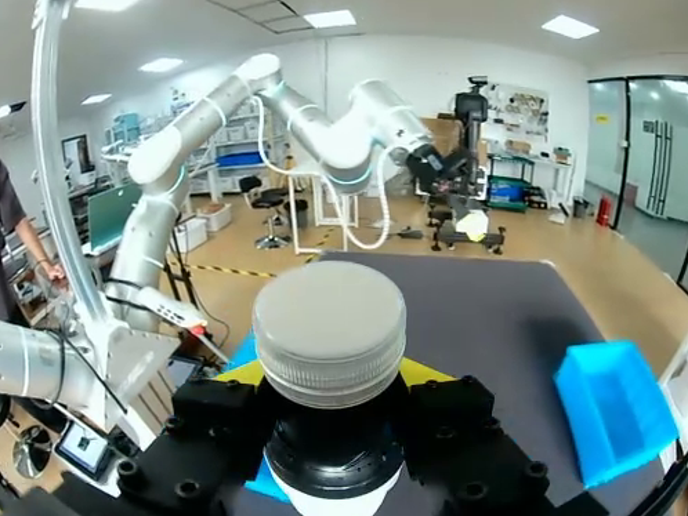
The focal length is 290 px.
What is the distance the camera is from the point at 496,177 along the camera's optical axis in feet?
12.08

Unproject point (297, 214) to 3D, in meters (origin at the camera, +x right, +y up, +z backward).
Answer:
(-0.478, 0.450, -2.980)

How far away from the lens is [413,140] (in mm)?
483

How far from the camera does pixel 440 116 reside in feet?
12.34

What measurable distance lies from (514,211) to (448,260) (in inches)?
139.12

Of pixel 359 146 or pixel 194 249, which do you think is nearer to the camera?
pixel 359 146

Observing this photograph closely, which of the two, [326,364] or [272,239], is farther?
[272,239]

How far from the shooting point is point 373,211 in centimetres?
359.4

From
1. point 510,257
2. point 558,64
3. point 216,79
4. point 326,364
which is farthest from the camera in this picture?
point 216,79

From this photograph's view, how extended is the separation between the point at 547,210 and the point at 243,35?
5156mm

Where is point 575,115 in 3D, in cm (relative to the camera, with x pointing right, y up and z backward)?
(382.9, 235.2, -325.3)

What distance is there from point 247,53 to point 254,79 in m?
4.52

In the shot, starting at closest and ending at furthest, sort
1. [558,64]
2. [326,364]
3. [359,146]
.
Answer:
[326,364] → [359,146] → [558,64]

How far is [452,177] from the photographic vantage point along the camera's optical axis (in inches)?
18.61

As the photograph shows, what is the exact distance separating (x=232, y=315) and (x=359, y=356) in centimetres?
190.5

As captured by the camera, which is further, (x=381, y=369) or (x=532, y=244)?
(x=532, y=244)

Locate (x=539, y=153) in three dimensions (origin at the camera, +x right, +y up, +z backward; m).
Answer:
(3.160, 1.678, -3.739)

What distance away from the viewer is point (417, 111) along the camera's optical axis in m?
3.90

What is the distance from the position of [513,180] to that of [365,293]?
4.49 metres

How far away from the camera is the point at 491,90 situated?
3503mm

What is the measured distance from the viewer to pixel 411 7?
2444 millimetres

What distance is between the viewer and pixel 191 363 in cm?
94.9

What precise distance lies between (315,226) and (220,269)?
120.9cm
